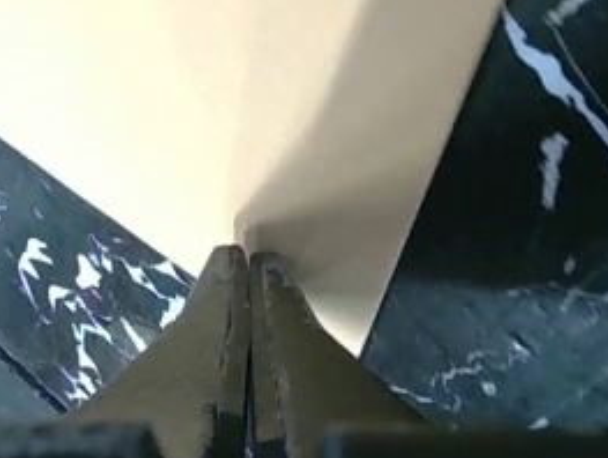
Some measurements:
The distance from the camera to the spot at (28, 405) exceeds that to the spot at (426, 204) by 7.1 inches.
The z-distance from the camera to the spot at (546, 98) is 3.9 inches.
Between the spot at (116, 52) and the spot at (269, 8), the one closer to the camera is the spot at (269, 8).
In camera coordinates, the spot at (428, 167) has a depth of 4.6 inches.
